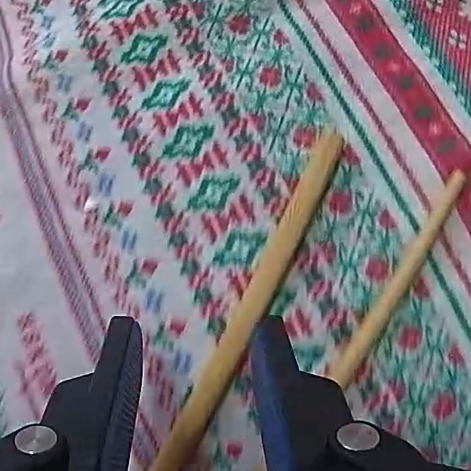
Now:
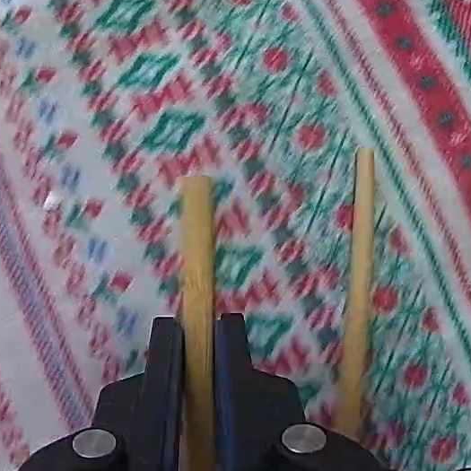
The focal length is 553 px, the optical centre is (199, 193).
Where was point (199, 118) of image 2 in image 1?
[209, 129]
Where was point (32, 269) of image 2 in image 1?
[75, 261]
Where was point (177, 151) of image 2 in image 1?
[192, 157]
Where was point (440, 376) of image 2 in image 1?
[434, 338]
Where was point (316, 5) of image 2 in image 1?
[303, 28]
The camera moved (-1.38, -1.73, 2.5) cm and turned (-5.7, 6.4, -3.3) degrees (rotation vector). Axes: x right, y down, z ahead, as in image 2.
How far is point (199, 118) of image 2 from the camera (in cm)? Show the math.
In image 1: (209, 129)
Lens distortion: small
Without the rotation = (209, 129) rotated by (5.7, -6.4, 3.3) degrees = (152, 71)
Shift in x = 152 − 199 = -47 px
Pixels from centre = 152 − 199 = -47 px
Depth = (focal length × move right − pixels from centre × move ahead) / shift = (553 × (-1.38) − (-47) × 2.5) / (-47) = (-763.14 − (-117.5)) / (-47) = -645.64 / (-47) = 13.7 cm
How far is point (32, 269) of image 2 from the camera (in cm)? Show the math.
In image 1: (75, 261)
Lens distortion: too large to triangulate
Estimated depth ≈ 13.3 cm
